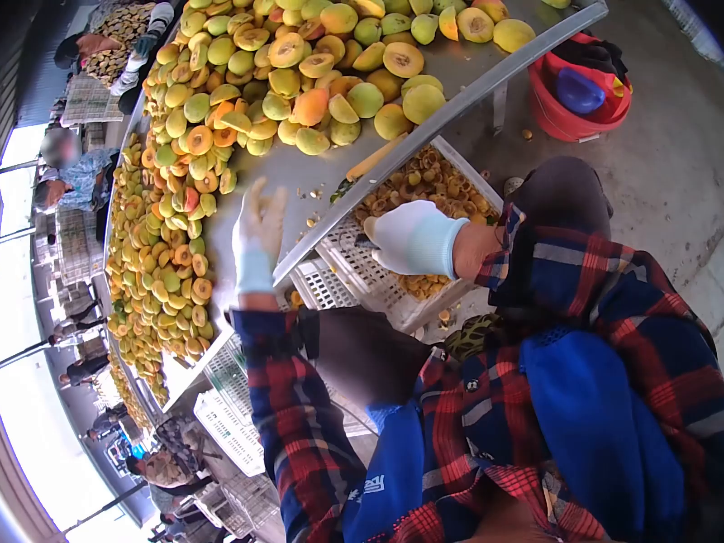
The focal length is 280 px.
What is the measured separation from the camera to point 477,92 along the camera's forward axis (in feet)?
0.885

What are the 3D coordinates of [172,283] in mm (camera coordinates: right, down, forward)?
(-542, 31, 659)

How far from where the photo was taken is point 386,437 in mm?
263

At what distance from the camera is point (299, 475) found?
22.4cm

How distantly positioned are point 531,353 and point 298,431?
26.5cm

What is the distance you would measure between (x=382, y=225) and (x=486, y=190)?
0.827ft

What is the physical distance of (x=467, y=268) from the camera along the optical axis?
25.8cm

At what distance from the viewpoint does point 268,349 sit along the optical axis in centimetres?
32.3

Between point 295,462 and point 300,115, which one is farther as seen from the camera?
point 300,115

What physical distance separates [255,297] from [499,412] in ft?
0.951

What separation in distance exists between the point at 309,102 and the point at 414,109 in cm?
15.1

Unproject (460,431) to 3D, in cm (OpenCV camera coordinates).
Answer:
(7.9, 12.7, 18.6)

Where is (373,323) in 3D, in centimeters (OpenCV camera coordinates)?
(2.2, 9.4, 49.7)

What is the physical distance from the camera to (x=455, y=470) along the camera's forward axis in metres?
0.158

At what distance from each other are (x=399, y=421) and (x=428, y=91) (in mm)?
402

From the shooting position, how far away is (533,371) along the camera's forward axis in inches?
7.49

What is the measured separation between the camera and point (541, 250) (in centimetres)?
21.3

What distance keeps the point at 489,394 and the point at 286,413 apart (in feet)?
0.776

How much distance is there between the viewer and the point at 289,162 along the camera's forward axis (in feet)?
1.567
